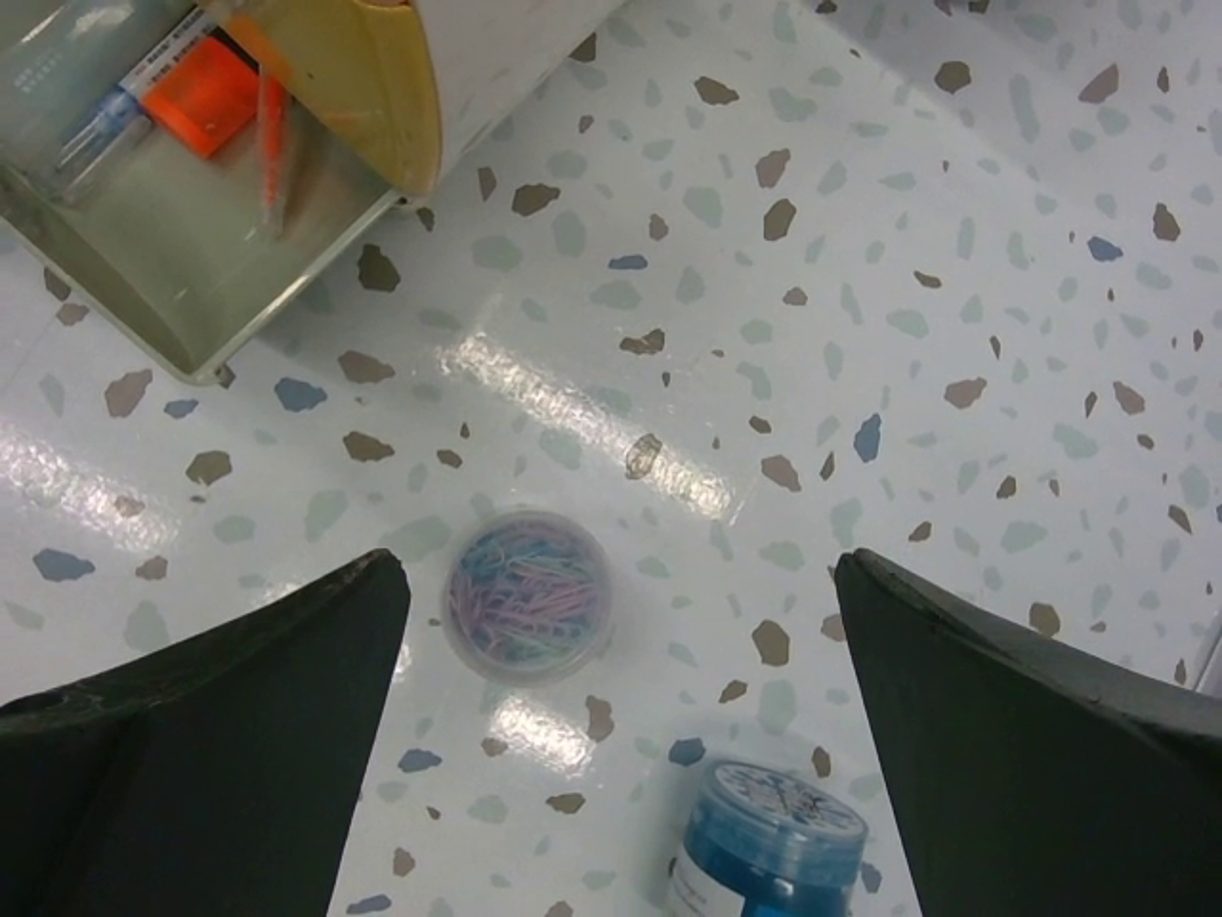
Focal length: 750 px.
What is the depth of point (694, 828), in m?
0.28
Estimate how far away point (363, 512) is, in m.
0.29
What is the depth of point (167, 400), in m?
0.28
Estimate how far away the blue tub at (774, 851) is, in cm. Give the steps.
Actual size ≈ 6.4 cm
Edge pixels: (683, 833), (859, 871)
Size in the image = √((859 - 683)² + (871 - 833)²) = 180 px
Depth = focal length · actual size / size in the image = 750 · 6.4 / 180 = 26.7 cm
